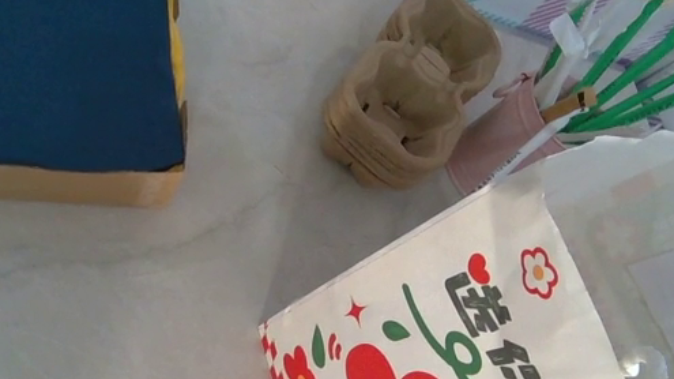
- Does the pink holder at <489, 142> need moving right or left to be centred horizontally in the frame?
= left
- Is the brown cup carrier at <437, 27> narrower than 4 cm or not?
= No
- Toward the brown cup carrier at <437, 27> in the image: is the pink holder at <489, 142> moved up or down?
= up
